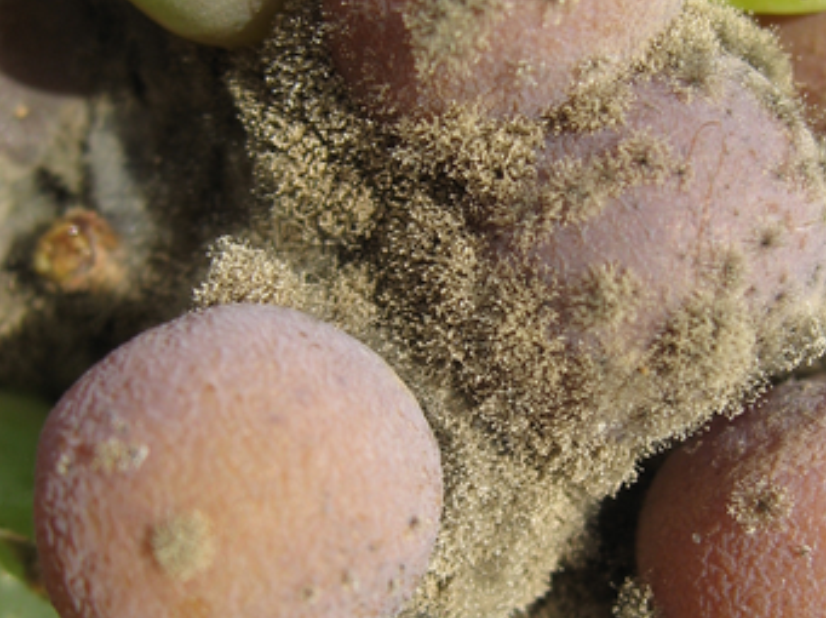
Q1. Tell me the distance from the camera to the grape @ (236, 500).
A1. 1.8in

